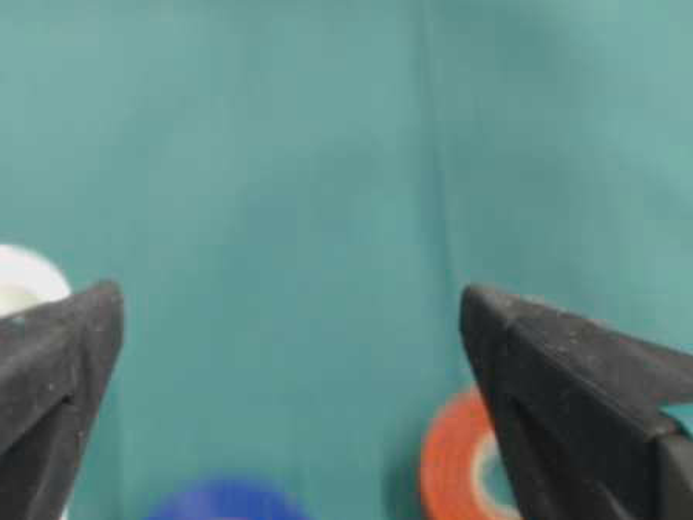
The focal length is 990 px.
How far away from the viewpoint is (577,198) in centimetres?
46.9

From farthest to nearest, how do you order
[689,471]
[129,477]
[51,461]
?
[129,477] > [51,461] > [689,471]

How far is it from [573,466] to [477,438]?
0.26 meters

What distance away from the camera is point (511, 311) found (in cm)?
14.3

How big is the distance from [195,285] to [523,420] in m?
0.31

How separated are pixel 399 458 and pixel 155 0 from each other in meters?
0.28

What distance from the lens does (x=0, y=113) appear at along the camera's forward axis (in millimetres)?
478

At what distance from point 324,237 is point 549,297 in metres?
0.10

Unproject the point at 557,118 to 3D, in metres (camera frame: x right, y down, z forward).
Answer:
(0.104, -0.070, 0.491)

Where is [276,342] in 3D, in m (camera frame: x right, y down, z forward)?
(-0.030, 0.036, 0.426)

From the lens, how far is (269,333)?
428mm

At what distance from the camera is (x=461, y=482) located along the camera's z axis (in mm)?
381

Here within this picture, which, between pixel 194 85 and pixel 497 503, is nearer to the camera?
pixel 497 503

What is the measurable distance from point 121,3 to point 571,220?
258 millimetres

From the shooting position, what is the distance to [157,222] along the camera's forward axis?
0.45m

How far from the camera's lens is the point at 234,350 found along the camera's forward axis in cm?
42.3

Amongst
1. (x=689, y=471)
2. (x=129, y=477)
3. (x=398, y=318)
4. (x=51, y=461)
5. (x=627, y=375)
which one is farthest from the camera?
(x=398, y=318)

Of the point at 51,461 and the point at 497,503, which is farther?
the point at 497,503

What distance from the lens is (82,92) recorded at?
487 millimetres

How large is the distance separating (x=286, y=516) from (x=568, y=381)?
26.9 centimetres

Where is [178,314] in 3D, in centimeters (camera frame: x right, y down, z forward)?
(-7.4, 2.4, 43.0)

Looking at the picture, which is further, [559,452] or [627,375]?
[559,452]

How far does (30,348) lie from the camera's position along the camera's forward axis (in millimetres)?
120
